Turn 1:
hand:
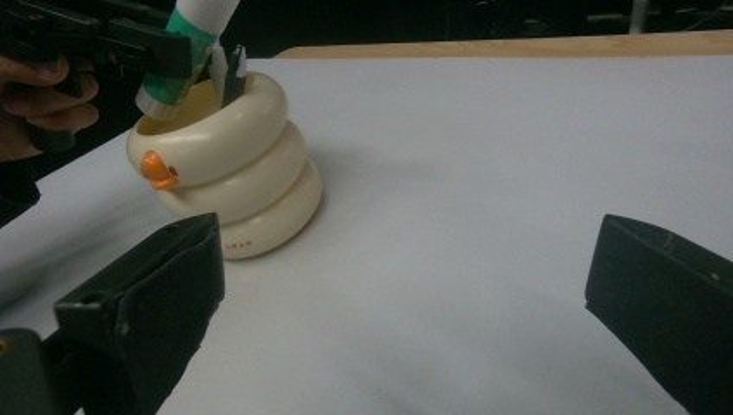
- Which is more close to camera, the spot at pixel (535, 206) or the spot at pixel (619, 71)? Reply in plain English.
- The spot at pixel (535, 206) is nearer.
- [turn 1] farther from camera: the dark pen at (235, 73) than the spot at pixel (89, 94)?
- nope
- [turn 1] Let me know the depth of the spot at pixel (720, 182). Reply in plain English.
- 199 millimeters from the camera.
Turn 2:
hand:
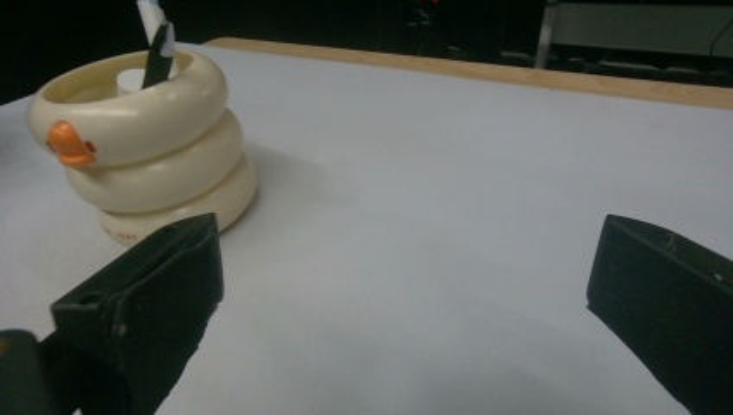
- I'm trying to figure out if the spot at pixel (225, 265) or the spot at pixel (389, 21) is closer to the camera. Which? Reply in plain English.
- The spot at pixel (225, 265) is closest.
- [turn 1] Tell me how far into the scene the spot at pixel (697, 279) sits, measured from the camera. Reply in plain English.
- It's roughly 64 millimeters from the lens.
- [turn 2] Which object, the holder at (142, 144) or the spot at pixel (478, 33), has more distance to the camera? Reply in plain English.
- That would be the spot at pixel (478, 33).
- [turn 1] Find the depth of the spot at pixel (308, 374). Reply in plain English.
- 183 millimeters from the camera.
